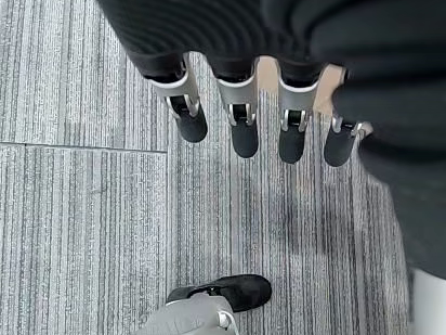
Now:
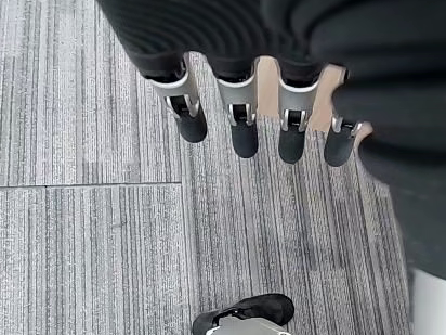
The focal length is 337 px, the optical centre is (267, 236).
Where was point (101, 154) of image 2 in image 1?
[84, 115]
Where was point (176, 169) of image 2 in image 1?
[163, 138]
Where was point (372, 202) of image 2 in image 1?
[363, 189]
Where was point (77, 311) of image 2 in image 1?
[51, 275]
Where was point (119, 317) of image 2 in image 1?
[94, 284]
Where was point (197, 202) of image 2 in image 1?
[182, 174]
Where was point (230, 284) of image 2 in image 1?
[209, 261]
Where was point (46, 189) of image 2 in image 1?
[25, 147]
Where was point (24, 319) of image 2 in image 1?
out of view
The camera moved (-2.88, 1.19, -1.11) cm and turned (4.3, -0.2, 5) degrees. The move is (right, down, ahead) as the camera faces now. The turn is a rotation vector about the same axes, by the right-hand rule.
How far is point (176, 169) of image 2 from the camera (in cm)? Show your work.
Match in image 1: (163, 138)
Lens distortion: small
Without the rotation = (163, 138) rotated by (-4.3, 0.2, -5) degrees = (159, 174)
Shift in x = 159 - 176 = -17 px
Pixels from centre = 159 - 267 = -108 px
Depth = (focal length * move right - pixels from centre * move ahead) / shift = (337 * (-2.88) - (-108) * (-1.11)) / (-17) = (-970.56 - 119.88) / (-17) = -1090.44 / (-17) = 64.1 cm
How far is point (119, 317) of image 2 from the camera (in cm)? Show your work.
Match in image 1: (94, 284)
Lens distortion: small
Without the rotation = (94, 284) rotated by (-4.3, 0.2, -5) degrees = (99, 325)
Shift in x = 99 - 119 = -20 px
Pixels from centre = 99 - 267 = -168 px
Depth = (focal length * move right - pixels from centre * move ahead) / shift = (337 * (-2.88) - (-168) * (-1.11)) / (-20) = (-970.56 - 186.48) / (-20) = -1157.04 / (-20) = 57.9 cm
